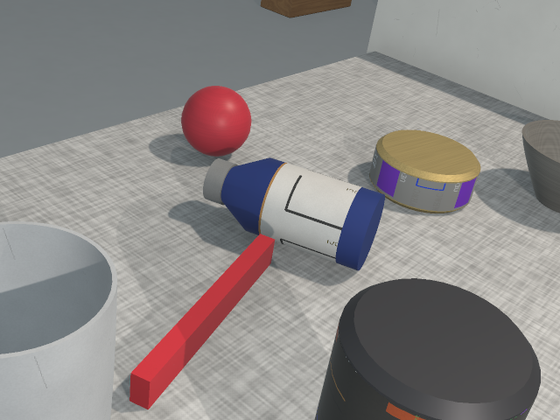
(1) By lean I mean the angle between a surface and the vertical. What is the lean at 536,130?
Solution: 24 deg.
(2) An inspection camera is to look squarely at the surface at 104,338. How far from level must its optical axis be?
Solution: 0 deg.
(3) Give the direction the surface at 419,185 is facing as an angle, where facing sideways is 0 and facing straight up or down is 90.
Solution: 0 deg.
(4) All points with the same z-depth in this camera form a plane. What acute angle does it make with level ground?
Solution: 59 deg.
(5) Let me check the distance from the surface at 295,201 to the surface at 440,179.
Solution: 0.14 metres.
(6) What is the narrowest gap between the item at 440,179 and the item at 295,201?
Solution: 0.06 metres.
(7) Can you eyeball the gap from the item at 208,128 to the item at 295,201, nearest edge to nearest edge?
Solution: 0.05 metres.
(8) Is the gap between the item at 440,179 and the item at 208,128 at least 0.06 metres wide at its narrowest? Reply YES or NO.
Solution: YES.
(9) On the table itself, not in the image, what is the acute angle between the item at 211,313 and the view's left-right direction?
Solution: 66 deg.
